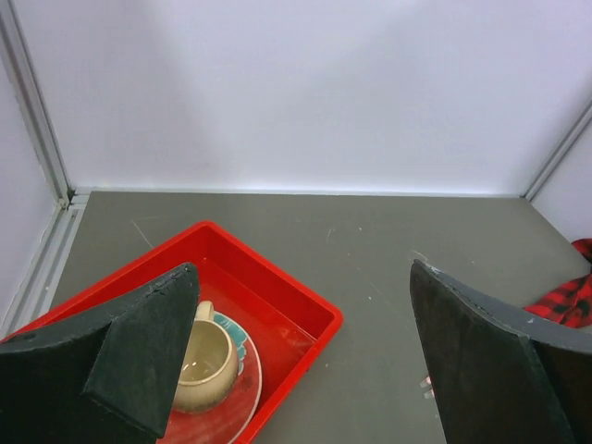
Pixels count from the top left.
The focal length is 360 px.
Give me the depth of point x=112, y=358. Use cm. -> The camera is 8 cm from point x=112, y=358.
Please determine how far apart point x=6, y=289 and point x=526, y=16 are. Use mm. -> Straight line: 1042 mm.
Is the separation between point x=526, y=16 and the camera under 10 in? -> no
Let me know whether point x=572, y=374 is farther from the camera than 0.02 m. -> yes
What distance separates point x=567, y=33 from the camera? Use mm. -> 745 mm or so.
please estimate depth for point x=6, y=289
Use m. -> I'd say 0.55 m.
